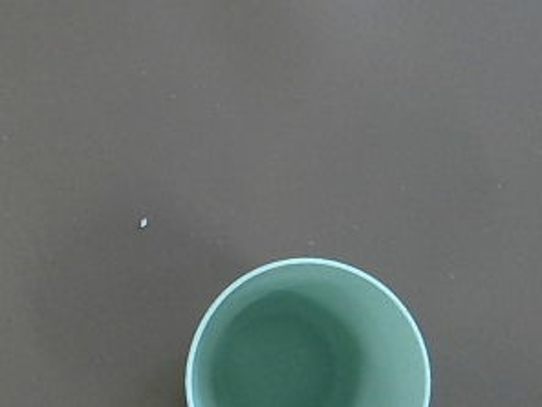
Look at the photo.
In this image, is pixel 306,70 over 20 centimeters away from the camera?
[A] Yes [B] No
A
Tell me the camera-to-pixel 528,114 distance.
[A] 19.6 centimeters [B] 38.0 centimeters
B
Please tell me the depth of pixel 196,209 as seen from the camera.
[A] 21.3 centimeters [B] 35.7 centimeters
B
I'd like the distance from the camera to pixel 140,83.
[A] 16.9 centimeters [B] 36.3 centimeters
B
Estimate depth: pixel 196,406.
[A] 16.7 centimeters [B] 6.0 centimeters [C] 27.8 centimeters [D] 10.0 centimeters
C
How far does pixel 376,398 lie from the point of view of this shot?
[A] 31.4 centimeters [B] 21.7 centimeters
A
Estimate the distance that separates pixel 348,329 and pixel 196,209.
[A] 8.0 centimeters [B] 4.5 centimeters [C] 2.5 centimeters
A
